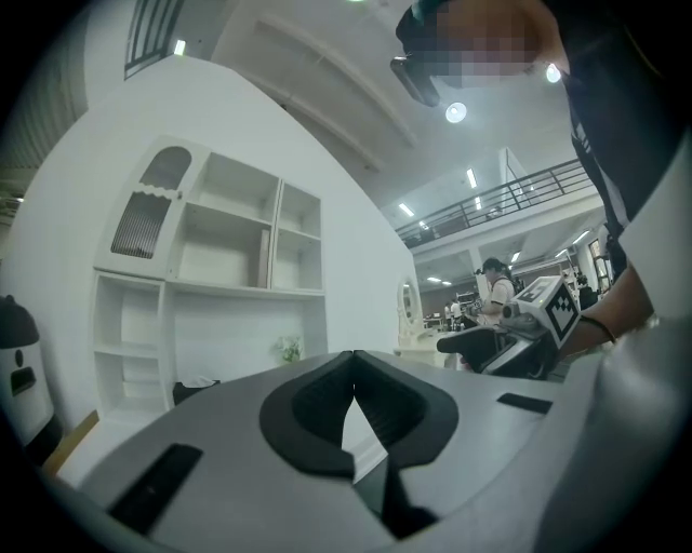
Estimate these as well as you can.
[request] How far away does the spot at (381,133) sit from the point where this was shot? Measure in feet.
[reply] 13.2 ft
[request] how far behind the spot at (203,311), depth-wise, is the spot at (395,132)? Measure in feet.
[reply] 11.0 ft
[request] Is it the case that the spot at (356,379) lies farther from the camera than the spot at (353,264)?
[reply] no
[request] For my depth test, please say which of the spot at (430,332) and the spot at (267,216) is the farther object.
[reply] the spot at (430,332)
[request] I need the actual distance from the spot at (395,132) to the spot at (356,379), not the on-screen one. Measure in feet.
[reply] 19.9 ft
